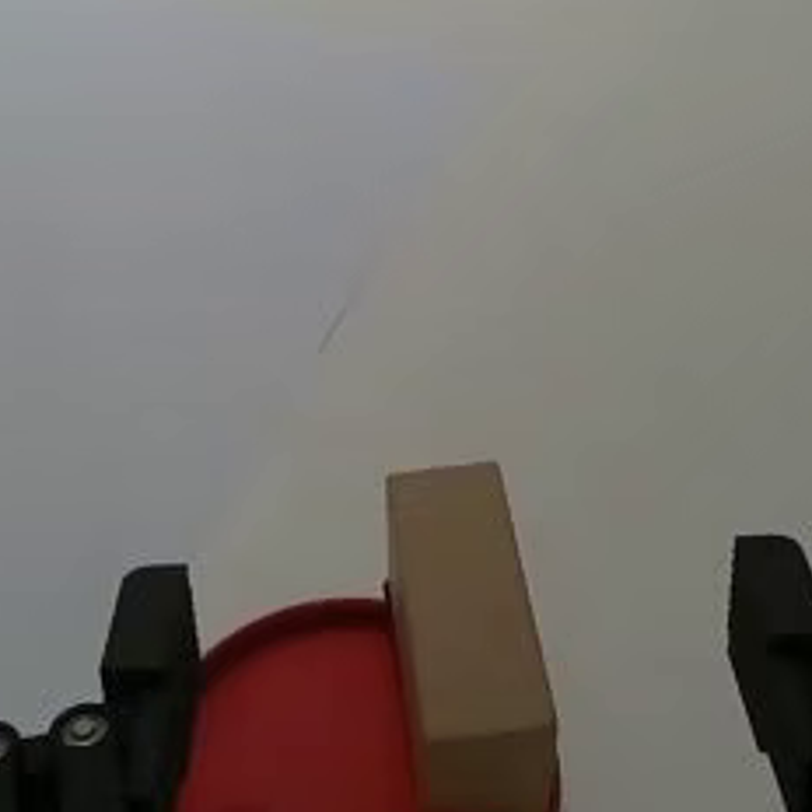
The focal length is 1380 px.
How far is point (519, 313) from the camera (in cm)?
31.4
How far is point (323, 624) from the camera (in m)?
0.238
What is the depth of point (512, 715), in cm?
19.1
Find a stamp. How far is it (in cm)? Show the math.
Position in the image: (467, 645)
Endpoints: (401, 662), (539, 642)
Size in the image = sqrt((539 - 401)^2 + (662 - 642)^2) = 139 px
Actual size ≈ 2.0 cm
Distance from the camera = focal length * actual size / size in the image = 1380 * 2.0 / 139 = 19.9 cm
